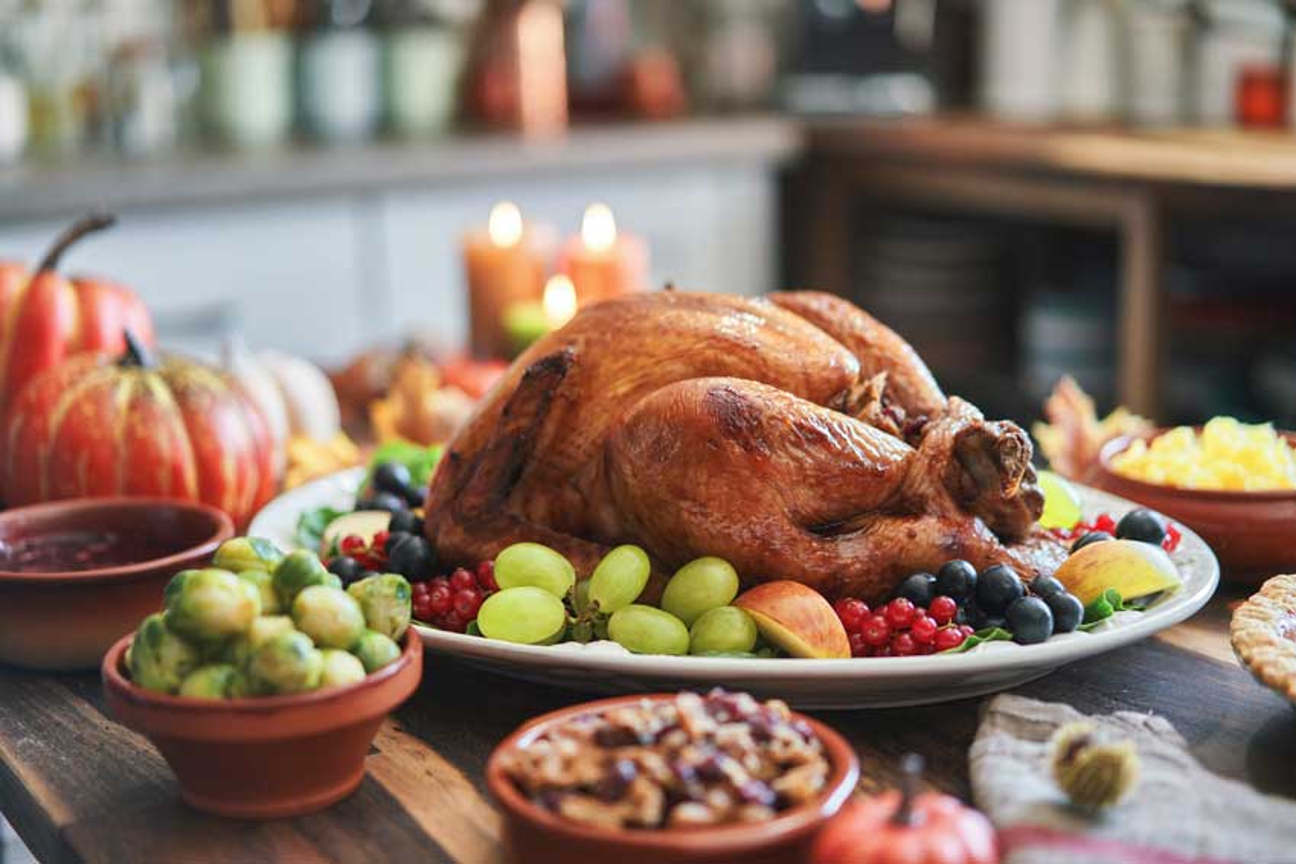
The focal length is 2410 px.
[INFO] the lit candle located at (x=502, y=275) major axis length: 4.8 inches
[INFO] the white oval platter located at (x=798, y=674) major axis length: 17.0 inches
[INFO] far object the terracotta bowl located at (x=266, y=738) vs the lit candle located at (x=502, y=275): The lit candle
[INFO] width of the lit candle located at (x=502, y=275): 2.6 inches
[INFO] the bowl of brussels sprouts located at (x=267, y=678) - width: 5.1 inches
